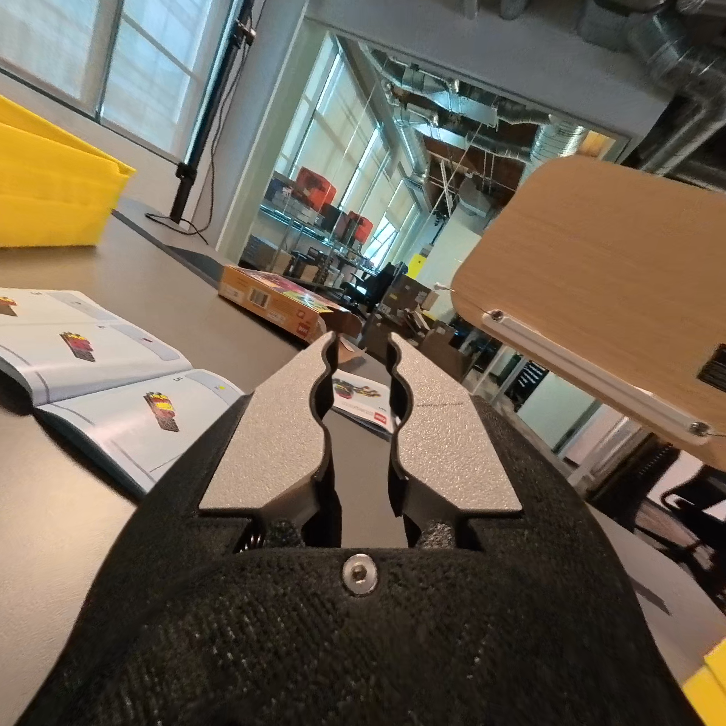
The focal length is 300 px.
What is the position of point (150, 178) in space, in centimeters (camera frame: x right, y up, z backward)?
(-188.5, 163.7, -270.0)

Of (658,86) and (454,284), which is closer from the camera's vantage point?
(454,284)

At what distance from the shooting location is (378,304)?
4.158 m

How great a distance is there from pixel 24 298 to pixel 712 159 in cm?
393.7

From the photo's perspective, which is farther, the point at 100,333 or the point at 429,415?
the point at 100,333

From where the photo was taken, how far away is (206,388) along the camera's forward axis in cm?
22.8

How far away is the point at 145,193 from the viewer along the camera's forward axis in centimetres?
272.0

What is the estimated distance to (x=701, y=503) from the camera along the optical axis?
2205 mm

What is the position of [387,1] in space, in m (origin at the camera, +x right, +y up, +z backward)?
(0.196, 2.908, -2.452)

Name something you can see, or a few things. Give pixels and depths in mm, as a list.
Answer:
- pale wooden board (601,283): 322 mm
- smooth grey-brown table (118,275): 339 mm
- cardboard box (275,302): 421 mm
- open booklet (98,365): 192 mm

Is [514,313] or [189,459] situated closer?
[189,459]

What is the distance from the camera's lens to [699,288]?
0.962ft

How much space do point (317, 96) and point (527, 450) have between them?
4963 millimetres

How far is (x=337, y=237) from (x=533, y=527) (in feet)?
16.892

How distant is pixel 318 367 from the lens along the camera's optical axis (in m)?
0.108

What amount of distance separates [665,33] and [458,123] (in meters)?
2.321

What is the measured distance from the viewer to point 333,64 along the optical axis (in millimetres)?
3670

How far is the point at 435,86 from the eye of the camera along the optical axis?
122.53 inches
